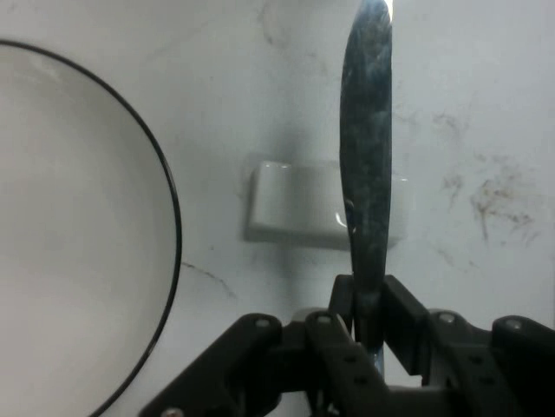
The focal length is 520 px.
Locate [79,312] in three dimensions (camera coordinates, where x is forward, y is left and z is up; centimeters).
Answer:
(23.6, 8.9, -4.7)

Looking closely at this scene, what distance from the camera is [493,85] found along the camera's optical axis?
0.261m

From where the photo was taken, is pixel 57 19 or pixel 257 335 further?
pixel 57 19

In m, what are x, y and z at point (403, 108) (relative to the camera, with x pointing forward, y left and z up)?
(0.258, -0.061, 0.049)

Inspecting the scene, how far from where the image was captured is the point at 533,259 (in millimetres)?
252

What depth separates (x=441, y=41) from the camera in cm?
26.3

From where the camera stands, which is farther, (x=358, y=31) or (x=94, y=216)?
(x=94, y=216)

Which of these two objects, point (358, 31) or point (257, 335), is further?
point (358, 31)

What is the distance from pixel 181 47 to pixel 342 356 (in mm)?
191

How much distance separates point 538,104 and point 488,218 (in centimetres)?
6.3

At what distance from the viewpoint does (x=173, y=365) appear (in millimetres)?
239

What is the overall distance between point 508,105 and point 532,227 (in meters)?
0.061

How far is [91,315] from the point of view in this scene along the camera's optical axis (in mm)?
236

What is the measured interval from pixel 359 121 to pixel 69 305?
15.4 centimetres

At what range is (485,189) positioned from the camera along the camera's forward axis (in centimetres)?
25.5

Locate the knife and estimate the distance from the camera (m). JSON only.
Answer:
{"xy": [366, 174], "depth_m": 0.174}

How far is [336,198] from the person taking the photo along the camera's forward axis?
9.32 inches

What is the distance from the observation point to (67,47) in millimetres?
254
